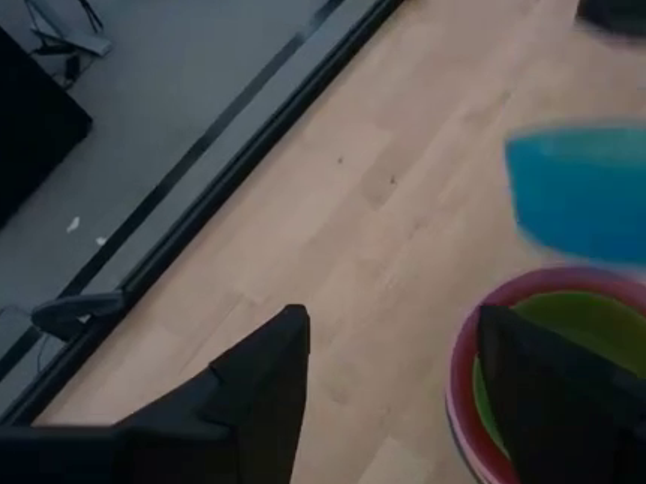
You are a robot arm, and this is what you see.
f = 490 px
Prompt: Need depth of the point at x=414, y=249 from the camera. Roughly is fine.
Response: About 46 cm.

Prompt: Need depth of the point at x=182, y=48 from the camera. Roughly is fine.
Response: About 223 cm.

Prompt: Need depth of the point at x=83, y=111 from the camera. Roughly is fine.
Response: About 207 cm.

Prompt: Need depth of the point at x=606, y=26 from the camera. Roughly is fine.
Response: About 19 cm.

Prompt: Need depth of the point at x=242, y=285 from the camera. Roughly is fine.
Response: About 51 cm.

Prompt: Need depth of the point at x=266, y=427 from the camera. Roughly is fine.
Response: About 7 cm.

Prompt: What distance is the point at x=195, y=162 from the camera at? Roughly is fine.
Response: About 182 cm.

